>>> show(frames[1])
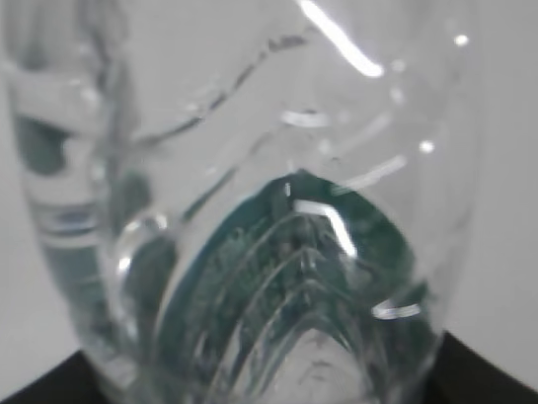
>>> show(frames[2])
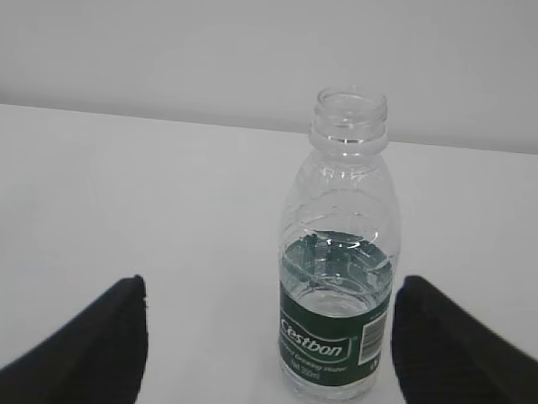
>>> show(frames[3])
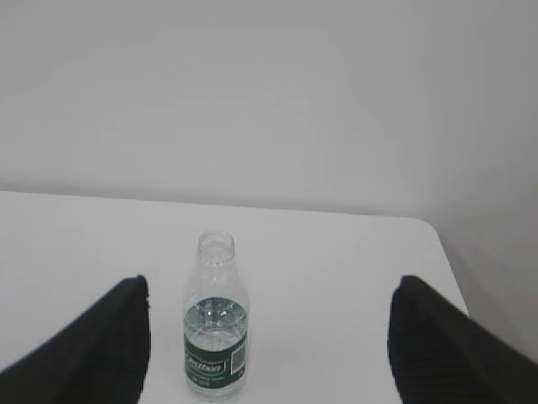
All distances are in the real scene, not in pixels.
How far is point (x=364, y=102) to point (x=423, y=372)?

about 21.9 inches

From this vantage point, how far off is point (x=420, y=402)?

about 4.0 inches

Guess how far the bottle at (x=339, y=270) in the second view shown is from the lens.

about 8.4 inches

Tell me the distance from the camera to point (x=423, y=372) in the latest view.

about 3.9 inches

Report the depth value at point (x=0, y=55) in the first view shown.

about 9.7 inches

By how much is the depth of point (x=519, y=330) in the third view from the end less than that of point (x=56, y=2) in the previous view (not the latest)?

9.2 inches

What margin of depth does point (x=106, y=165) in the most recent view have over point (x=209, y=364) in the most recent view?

about 11.2 inches

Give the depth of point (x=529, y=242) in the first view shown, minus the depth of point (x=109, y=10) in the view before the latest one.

-9.0 inches

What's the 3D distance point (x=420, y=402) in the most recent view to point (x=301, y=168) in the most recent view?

about 23.4 inches

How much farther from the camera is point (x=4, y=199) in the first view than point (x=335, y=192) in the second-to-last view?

2.2 inches

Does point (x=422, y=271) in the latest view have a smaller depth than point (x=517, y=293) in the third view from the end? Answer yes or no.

no

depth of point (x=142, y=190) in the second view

about 17.7 inches

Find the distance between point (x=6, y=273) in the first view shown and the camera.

about 10.5 inches

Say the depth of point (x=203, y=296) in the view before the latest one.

about 13.3 inches

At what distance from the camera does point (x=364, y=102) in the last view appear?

about 24.5 inches

